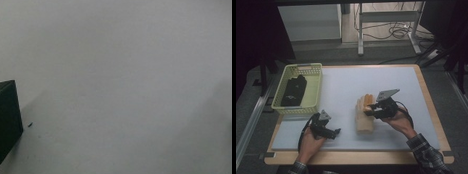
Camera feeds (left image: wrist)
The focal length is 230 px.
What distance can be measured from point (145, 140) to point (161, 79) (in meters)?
0.030

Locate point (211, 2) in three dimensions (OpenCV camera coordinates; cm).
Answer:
(5.4, -4.8, 13.1)

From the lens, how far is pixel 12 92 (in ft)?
0.263

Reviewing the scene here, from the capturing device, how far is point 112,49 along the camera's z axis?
4.51 inches

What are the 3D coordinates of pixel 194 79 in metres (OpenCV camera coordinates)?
(0.037, -0.003, 0.108)

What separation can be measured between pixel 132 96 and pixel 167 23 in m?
0.047

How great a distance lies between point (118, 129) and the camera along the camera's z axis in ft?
0.318

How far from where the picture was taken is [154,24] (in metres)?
0.122

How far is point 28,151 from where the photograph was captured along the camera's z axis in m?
0.092

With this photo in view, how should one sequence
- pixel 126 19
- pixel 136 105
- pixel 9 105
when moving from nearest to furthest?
pixel 9 105, pixel 136 105, pixel 126 19

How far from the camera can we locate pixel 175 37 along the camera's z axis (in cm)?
11.9

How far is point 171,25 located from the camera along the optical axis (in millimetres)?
122

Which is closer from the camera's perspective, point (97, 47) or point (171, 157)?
point (171, 157)

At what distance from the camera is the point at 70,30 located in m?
0.119

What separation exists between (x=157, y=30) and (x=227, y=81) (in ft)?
0.142

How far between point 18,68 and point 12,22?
0.028 meters

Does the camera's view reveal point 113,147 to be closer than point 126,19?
Yes

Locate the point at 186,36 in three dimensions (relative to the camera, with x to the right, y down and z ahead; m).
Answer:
(0.036, -0.026, 0.120)

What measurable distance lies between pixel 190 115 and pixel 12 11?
0.346ft

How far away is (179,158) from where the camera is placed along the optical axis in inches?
3.62

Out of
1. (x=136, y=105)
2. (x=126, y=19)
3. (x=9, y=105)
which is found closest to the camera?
(x=9, y=105)
